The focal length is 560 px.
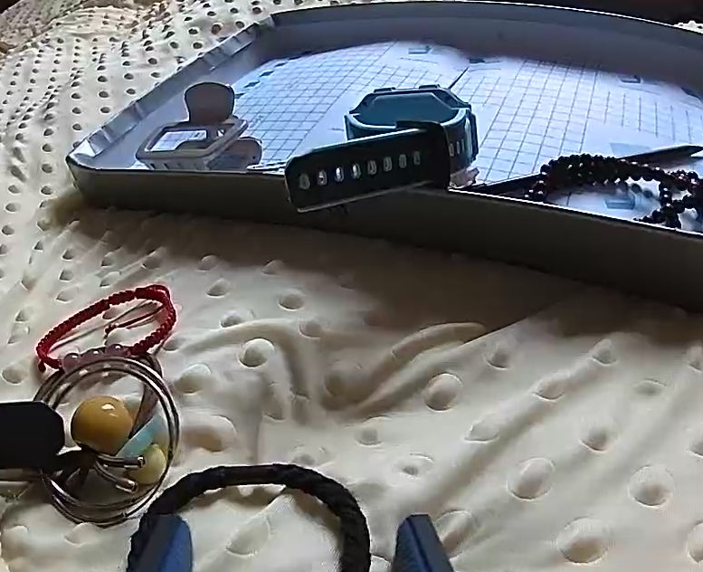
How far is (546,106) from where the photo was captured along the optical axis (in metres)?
0.29

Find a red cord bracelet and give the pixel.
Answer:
(138, 300)

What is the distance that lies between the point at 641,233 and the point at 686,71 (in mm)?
231

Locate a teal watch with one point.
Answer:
(410,119)

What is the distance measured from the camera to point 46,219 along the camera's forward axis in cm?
28.2

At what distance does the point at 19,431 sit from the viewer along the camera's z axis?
0.13 metres

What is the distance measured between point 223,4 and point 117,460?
479 mm

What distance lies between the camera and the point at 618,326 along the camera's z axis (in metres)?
0.16

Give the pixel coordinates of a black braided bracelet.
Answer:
(283, 476)

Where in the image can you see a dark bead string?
(636,172)

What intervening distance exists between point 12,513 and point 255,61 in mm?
394

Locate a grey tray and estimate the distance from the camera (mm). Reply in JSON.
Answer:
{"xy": [509, 232], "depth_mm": 186}

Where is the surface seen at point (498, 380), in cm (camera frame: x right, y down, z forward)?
(4.2, 2.5, 15.2)

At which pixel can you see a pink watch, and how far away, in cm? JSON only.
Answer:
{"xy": [193, 146], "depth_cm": 26.8}

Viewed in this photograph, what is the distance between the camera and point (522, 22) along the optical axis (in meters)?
0.35

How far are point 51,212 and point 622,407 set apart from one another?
29.7 centimetres

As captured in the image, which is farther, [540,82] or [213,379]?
[540,82]

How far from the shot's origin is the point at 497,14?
35.9 centimetres

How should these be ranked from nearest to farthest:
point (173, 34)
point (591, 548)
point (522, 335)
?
point (591, 548)
point (522, 335)
point (173, 34)

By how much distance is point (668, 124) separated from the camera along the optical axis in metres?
0.27

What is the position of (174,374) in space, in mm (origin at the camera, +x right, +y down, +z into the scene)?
(-56, 27, 169)

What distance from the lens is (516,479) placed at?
122mm

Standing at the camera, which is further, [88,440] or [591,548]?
[88,440]
